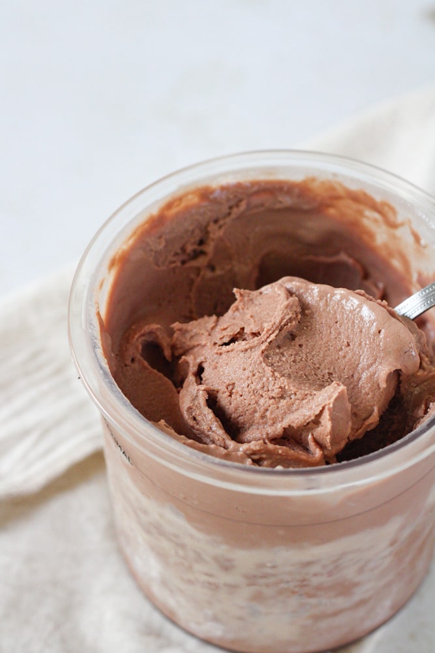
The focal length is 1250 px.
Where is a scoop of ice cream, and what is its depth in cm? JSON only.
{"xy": [293, 369], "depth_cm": 30.2}
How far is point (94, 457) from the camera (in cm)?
36.7
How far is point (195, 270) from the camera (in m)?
0.347
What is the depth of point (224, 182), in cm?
34.2
